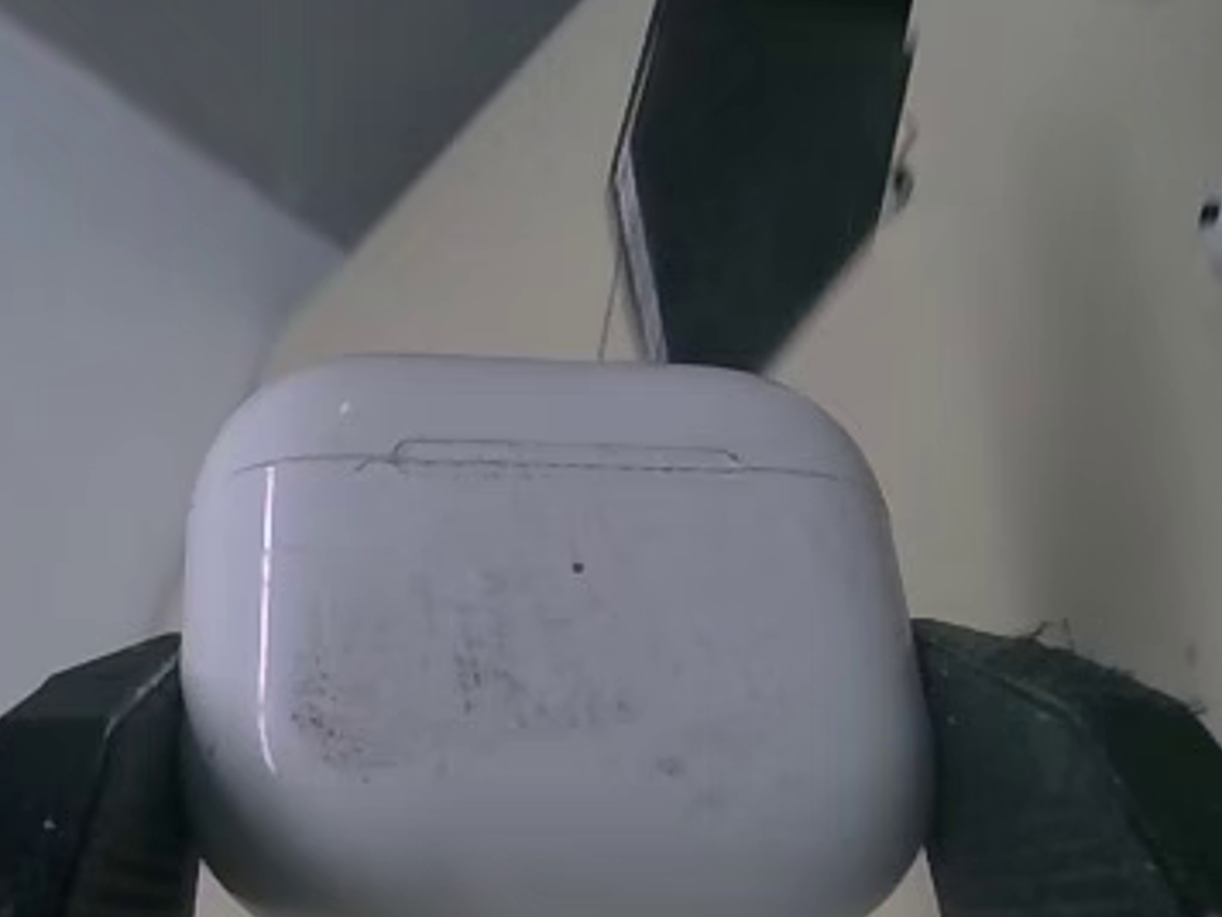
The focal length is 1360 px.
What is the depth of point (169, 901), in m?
0.08
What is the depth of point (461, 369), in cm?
9.9
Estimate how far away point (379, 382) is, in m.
0.10
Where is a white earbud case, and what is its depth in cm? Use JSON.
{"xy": [557, 668], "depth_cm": 8.7}
